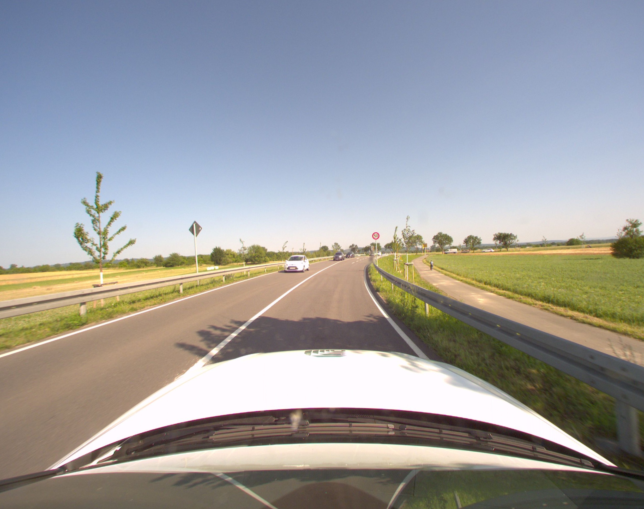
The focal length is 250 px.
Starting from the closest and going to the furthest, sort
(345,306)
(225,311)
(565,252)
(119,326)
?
(119,326), (225,311), (345,306), (565,252)

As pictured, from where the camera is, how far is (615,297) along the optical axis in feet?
43.2

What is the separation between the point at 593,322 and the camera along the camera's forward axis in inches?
404

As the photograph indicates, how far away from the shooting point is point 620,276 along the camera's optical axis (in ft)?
61.7

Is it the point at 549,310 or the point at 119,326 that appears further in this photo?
the point at 549,310

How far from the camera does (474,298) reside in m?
16.4

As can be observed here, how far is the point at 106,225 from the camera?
965 cm

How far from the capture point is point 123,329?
5245 millimetres

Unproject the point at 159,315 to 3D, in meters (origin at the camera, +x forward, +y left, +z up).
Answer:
(6.45, 4.14, -1.54)

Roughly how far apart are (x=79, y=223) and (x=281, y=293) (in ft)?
25.7

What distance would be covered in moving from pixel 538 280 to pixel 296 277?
1935cm

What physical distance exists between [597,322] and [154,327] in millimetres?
15407

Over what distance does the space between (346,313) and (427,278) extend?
81.6 ft

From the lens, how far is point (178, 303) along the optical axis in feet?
26.2

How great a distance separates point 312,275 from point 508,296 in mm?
12828

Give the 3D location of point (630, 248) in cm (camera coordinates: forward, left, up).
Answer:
(3975, -4835, 87)

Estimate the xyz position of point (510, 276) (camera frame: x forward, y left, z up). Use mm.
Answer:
(24436, -18152, -2096)

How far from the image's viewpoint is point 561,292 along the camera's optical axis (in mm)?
14397

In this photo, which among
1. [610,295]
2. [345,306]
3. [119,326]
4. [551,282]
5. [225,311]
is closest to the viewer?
[119,326]

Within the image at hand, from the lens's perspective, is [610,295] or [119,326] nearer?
[119,326]

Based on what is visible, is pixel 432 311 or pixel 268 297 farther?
pixel 268 297

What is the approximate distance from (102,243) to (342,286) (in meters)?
9.60

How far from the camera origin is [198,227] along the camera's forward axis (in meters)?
12.5
